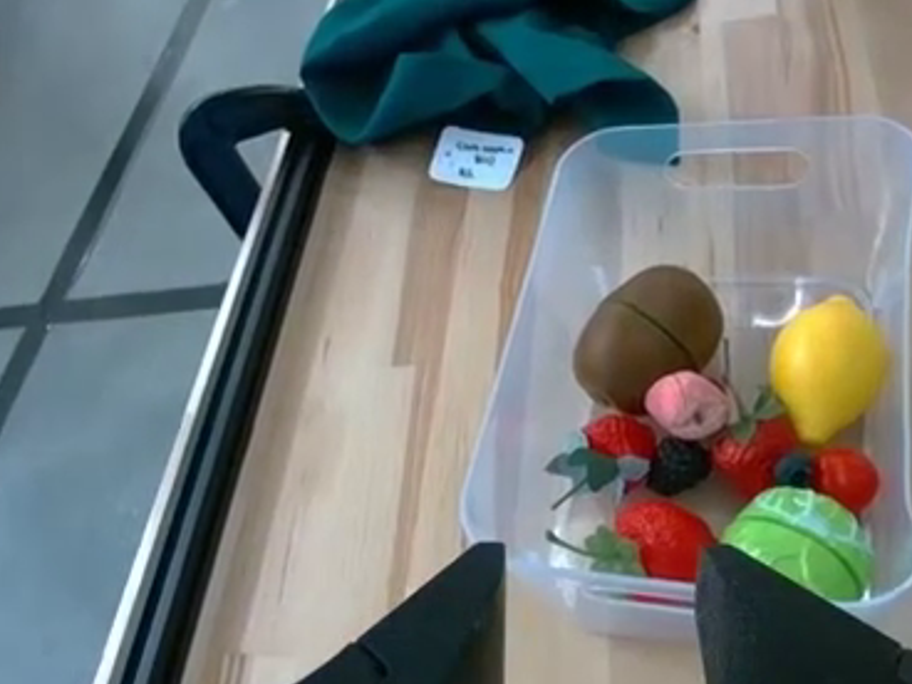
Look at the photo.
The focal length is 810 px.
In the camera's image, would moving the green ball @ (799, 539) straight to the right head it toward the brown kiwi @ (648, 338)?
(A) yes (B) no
B
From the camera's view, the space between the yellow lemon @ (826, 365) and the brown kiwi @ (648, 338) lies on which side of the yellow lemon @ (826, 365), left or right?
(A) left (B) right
A
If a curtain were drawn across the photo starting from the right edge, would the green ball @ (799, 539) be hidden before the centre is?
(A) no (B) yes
B
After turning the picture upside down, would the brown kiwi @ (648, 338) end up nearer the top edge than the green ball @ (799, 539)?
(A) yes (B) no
B
